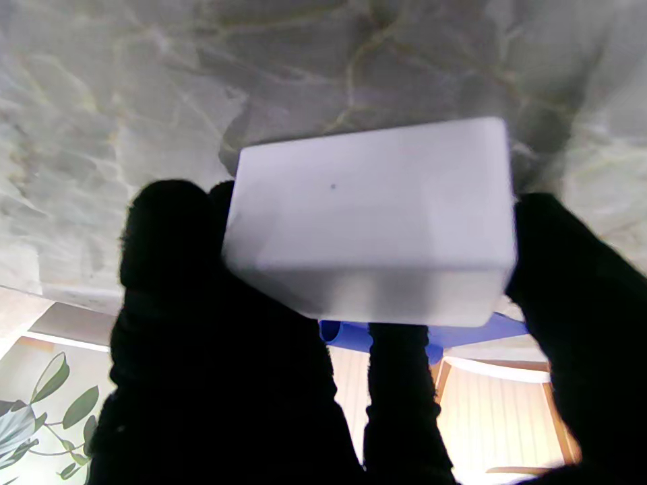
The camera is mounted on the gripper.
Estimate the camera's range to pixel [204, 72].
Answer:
Its depth is about 0.066 m.
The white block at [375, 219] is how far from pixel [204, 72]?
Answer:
Estimated: 0.040 m.
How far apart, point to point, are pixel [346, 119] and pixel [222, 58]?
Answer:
0.025 m or so.
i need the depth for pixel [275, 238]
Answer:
I'd estimate 0.071 m.
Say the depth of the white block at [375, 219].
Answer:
I'd say 0.064 m.
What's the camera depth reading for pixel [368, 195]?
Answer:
Its depth is about 0.066 m.
